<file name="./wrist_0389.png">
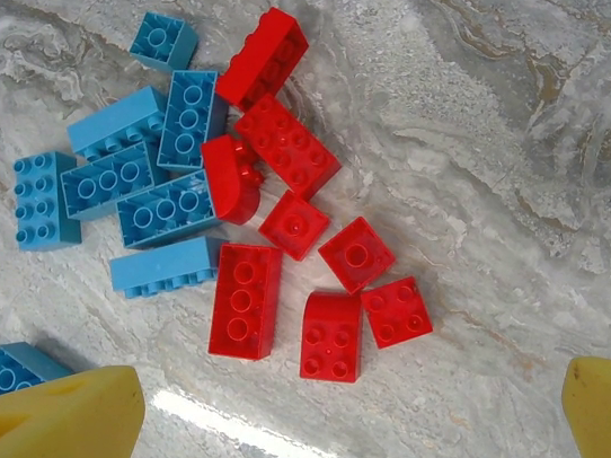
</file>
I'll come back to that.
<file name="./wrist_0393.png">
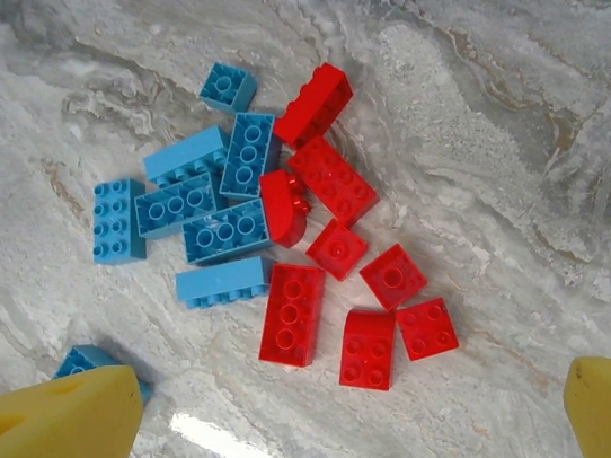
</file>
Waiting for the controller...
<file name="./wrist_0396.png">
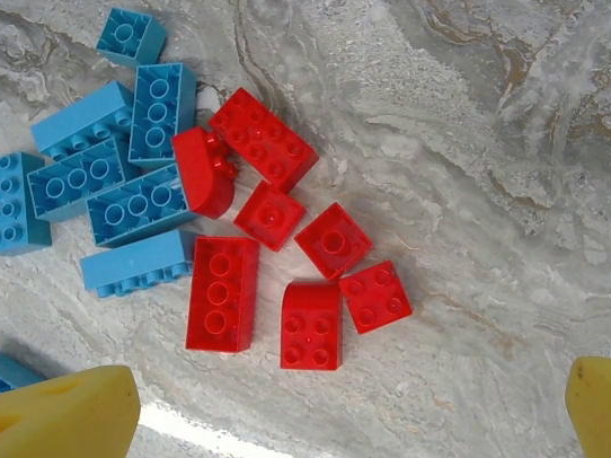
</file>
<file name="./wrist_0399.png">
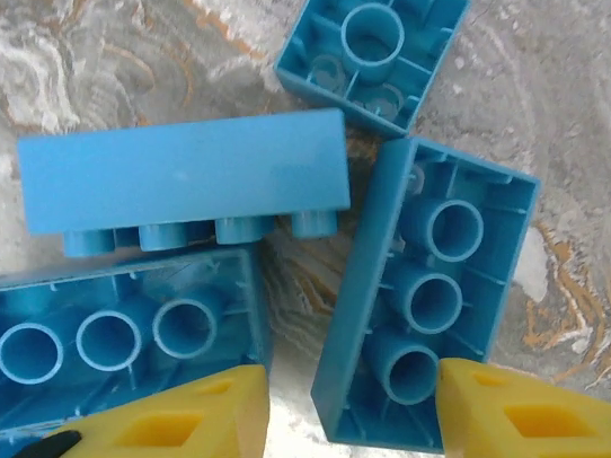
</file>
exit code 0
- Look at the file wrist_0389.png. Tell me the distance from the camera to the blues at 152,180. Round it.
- Somewhere near 11 inches.
